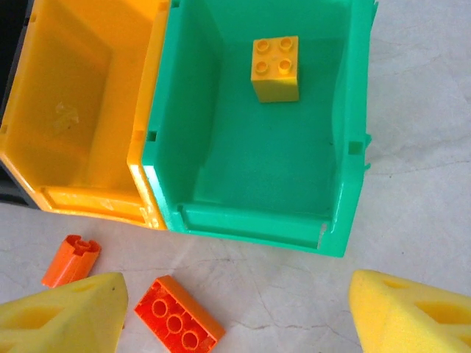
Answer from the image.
Prompt: Would moving the yellow bin seen at (74, 124) left or right bring it to the horizontal centre of the image?
Response: Right

Prompt: If the robot picked up the green container seen at (241, 168), which horizontal direction would it need to carry it to reach the yellow bin seen at (74, 124)?
Response: Left

